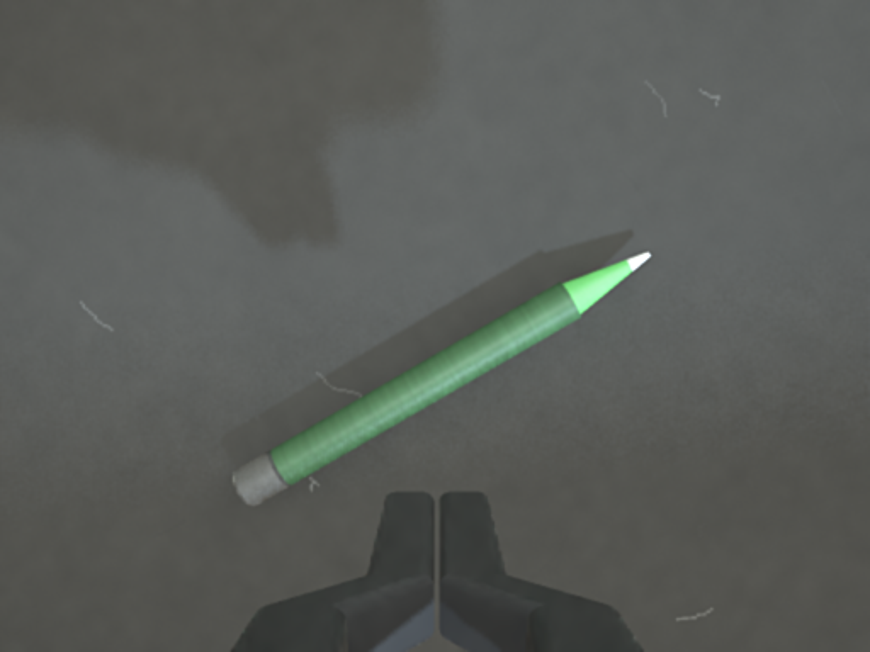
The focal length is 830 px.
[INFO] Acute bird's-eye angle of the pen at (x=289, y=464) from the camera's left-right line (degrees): 30
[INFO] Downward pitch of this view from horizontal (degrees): 84
